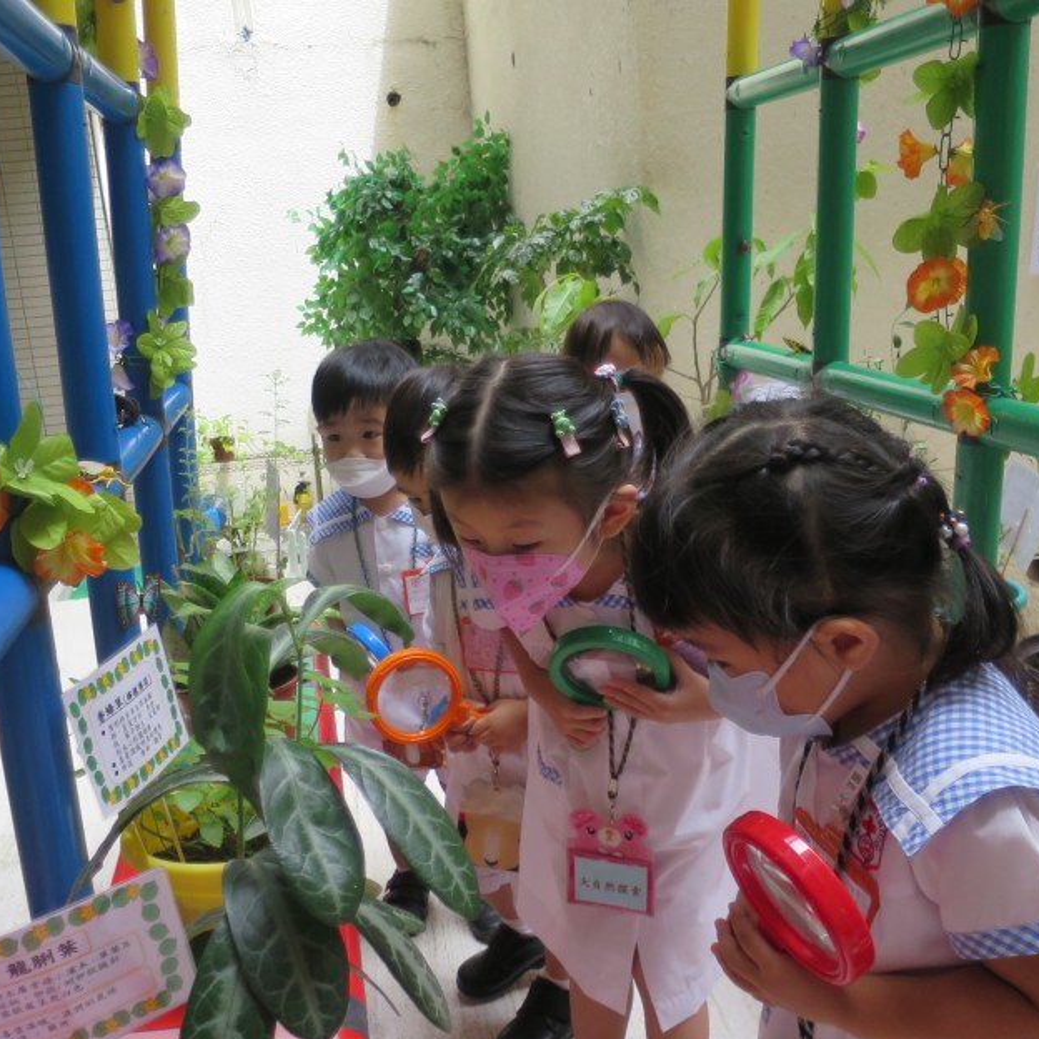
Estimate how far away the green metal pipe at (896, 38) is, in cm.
155.0
